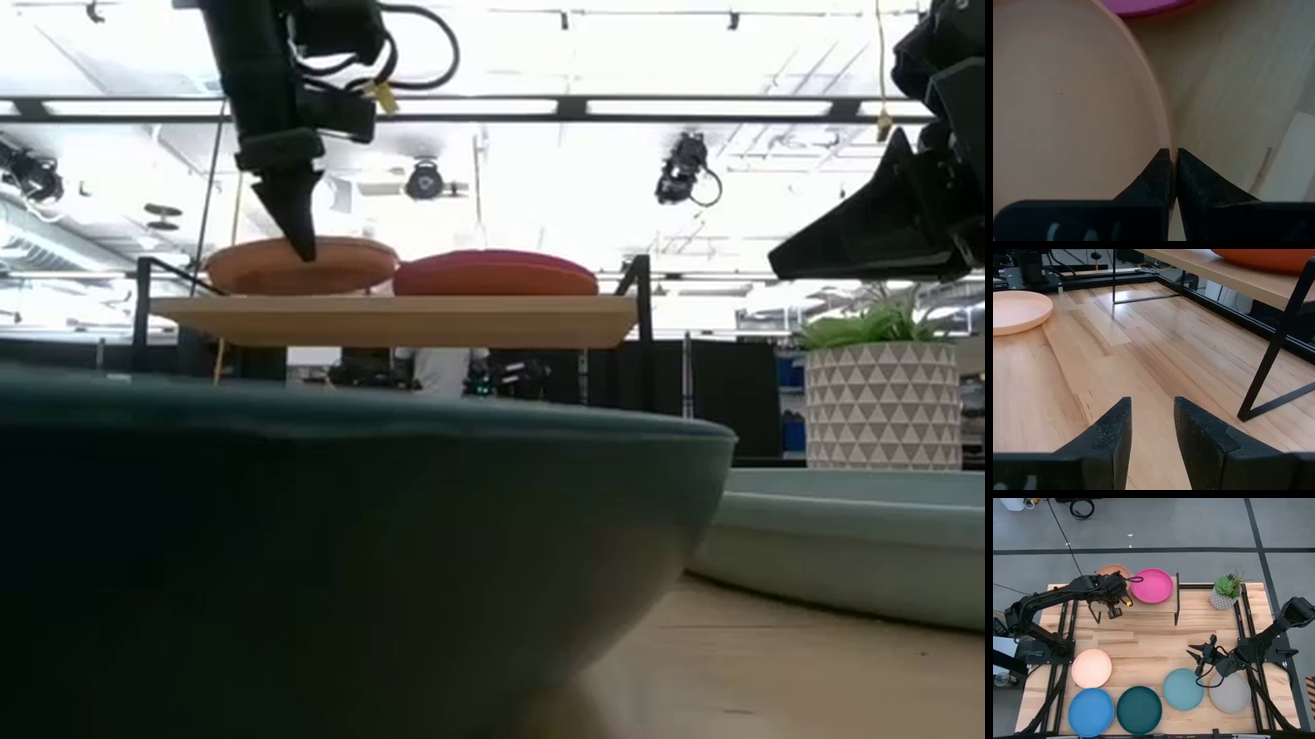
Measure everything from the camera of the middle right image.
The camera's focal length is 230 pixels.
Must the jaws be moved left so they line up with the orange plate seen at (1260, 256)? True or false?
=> False
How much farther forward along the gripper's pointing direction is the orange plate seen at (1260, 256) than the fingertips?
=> 6.6in from the fingertips.
